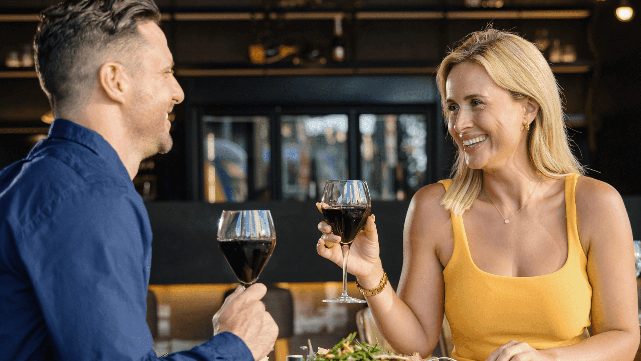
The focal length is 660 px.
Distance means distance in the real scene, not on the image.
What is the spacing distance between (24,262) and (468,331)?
1003 mm

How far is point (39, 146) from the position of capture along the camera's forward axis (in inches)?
37.7

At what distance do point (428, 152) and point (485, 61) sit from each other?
3.93m

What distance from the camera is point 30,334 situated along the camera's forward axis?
2.78 feet

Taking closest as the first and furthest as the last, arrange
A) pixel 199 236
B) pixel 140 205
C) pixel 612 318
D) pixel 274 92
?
pixel 140 205
pixel 612 318
pixel 199 236
pixel 274 92

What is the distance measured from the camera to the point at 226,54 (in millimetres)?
6133

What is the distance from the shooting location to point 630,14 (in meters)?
4.78

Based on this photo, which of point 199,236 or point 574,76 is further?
point 574,76

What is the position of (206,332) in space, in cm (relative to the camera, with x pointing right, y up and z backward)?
(-62, -82, -363)

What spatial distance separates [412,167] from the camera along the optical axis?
5.41m

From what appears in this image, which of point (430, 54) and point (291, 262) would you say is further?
point (430, 54)

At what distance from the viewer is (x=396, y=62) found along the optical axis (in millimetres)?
5414

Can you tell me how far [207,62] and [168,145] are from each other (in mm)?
4692

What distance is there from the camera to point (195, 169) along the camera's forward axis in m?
5.36

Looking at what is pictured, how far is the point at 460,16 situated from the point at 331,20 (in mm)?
1150

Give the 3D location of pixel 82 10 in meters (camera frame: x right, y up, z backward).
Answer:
(-0.34, 0.24, -0.96)

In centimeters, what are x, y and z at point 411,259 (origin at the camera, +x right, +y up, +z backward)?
(22, -19, -162)

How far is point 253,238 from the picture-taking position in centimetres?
105

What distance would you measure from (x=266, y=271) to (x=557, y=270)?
2258mm

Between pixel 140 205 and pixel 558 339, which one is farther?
pixel 558 339

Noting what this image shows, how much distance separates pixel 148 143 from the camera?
102 centimetres

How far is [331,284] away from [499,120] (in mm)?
2402

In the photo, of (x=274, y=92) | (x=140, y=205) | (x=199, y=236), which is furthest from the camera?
(x=274, y=92)
